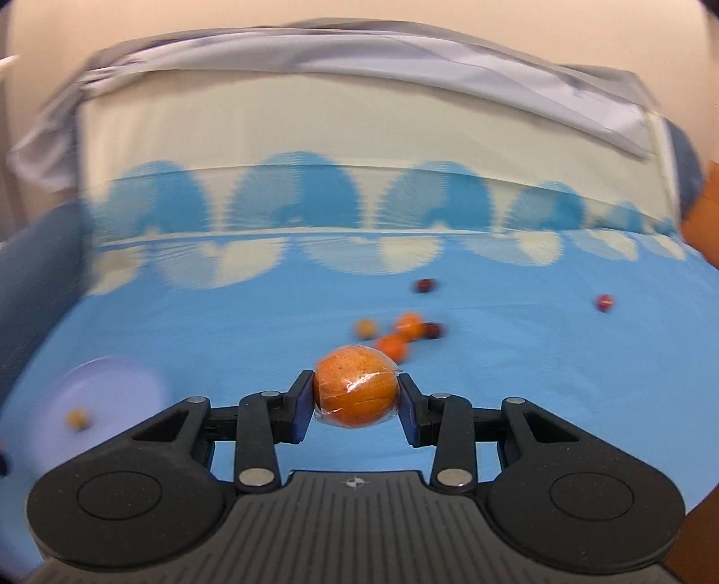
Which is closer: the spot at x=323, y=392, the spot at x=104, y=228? The spot at x=323, y=392.
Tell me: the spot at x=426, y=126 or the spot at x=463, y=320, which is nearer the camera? The spot at x=463, y=320.
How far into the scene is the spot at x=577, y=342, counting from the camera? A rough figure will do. 407 millimetres.
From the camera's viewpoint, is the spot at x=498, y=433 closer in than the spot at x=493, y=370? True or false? True.
